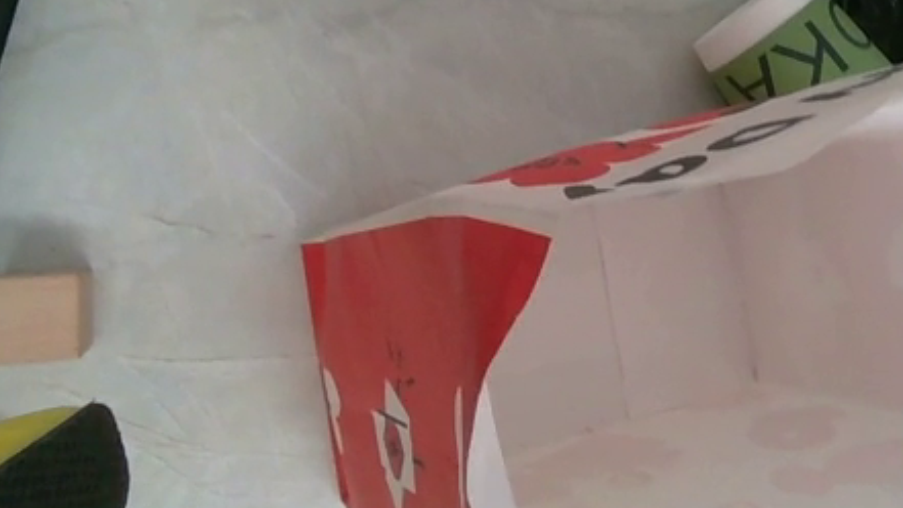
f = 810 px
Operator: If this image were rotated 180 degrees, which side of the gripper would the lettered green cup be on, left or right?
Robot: left
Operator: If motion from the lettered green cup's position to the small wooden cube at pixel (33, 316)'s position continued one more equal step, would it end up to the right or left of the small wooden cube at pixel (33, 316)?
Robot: left
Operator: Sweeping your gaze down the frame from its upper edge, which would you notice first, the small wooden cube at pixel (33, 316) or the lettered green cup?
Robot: the lettered green cup
